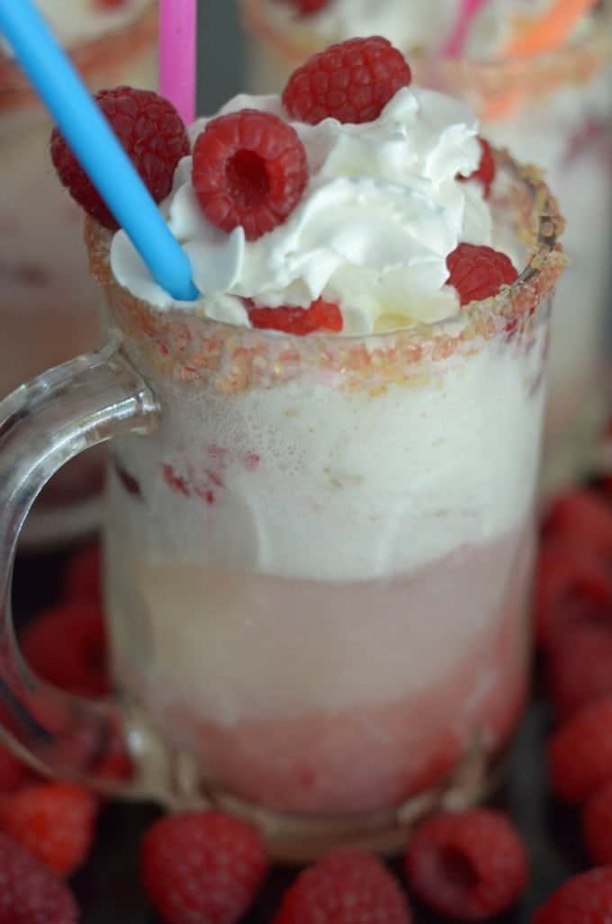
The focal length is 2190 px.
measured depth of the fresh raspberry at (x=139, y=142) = 363 millimeters
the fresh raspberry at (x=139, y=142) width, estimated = 20 millimeters
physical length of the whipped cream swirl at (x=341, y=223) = 60 millimeters
